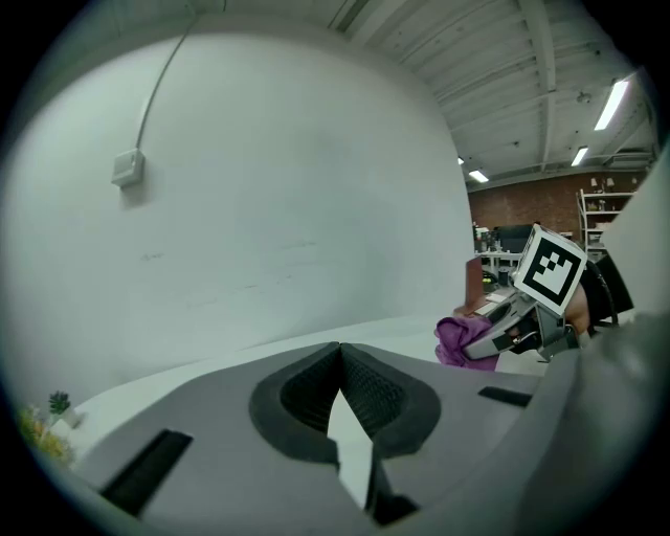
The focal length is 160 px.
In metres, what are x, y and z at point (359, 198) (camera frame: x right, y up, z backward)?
(0.083, 0.251, -0.555)

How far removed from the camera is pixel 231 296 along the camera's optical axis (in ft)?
1.250

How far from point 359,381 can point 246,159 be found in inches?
21.76

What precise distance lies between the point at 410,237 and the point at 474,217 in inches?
198.57

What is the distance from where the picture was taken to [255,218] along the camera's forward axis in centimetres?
40.1

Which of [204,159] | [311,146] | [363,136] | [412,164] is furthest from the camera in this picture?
[412,164]

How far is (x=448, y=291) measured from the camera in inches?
35.42

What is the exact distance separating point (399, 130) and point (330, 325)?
39.68 inches

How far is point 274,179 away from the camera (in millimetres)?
416

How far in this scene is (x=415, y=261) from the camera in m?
0.713

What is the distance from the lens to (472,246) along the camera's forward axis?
111.0 cm

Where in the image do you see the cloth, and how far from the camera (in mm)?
(459, 339), 174 mm

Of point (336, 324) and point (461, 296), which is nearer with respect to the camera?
point (336, 324)

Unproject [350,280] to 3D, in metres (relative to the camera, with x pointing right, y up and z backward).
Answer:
(0.046, -0.050, -0.548)

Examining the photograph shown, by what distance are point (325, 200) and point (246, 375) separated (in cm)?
50.8

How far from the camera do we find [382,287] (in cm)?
61.9

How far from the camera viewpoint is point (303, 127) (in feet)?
1.438
